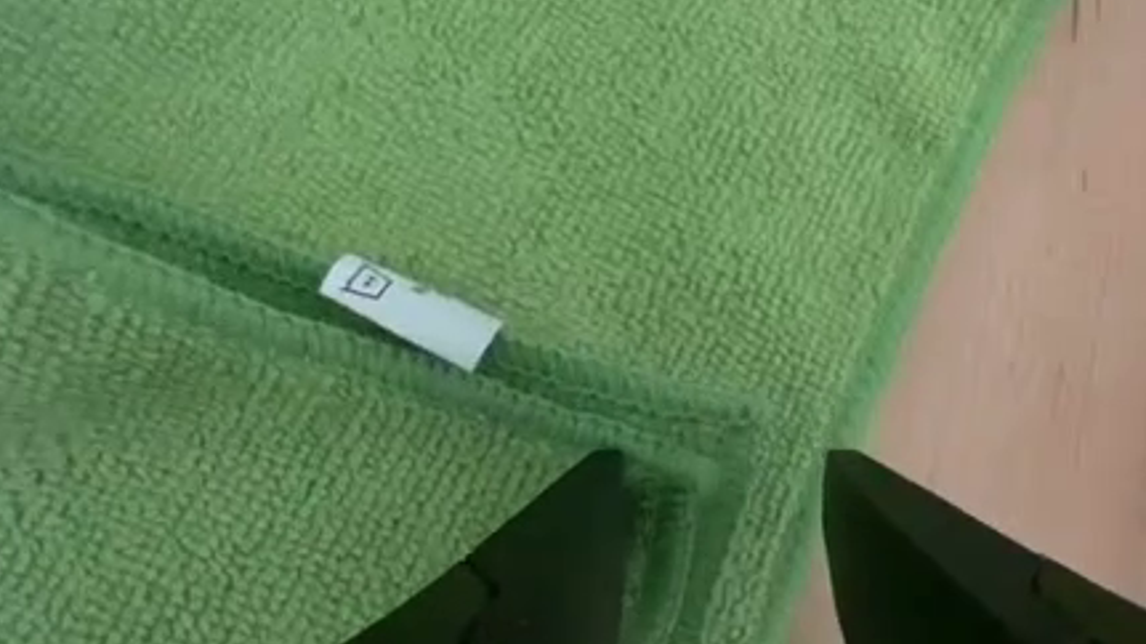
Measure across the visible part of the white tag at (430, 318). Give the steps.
Real span ~ 2.4 cm
Edges: (331, 269), (488, 348)
Span in pixels = sqrt((488 - 331)**2 + (348 - 269)**2) = 176 px
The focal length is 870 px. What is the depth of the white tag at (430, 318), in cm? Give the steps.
Depth = focal length * real span / span in pixels = 870 * 2.4 / 176 = 11.9 cm
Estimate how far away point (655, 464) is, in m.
0.120
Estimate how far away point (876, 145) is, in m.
0.140
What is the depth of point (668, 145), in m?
0.131
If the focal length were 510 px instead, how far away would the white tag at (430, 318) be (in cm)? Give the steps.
Depth = focal length * real span / span in pixels = 510 * 2.4 / 176 = 7.0 cm
